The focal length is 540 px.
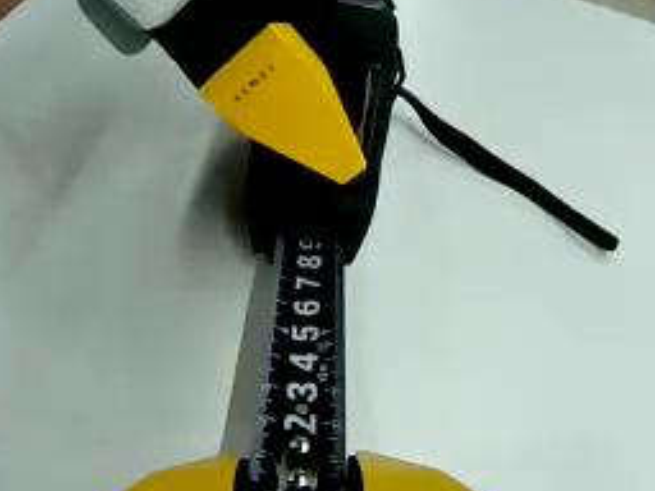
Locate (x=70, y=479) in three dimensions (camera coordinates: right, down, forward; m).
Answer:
(-0.074, 0.070, 0.134)

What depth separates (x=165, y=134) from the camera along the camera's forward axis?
244 millimetres

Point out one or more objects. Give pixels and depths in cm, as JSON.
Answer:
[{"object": "short-drawn blade", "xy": [303, 341], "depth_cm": 14.6}]

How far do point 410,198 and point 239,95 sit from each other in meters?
0.117

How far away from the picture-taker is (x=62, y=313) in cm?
17.1

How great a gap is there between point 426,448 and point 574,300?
0.097 m

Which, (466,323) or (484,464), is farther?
(466,323)

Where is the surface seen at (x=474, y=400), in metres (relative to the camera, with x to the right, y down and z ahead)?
(0.050, 0.053, 0.173)

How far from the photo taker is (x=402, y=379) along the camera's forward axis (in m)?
0.176

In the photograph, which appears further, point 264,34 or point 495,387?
point 495,387

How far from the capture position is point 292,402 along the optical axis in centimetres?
13.0

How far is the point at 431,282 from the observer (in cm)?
20.6

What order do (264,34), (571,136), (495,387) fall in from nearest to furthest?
(264,34)
(495,387)
(571,136)

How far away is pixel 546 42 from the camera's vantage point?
1.277ft

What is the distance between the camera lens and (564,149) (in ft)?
0.934

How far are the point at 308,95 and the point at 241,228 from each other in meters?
0.082

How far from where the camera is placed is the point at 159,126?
247 mm

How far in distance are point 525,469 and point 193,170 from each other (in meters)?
0.178
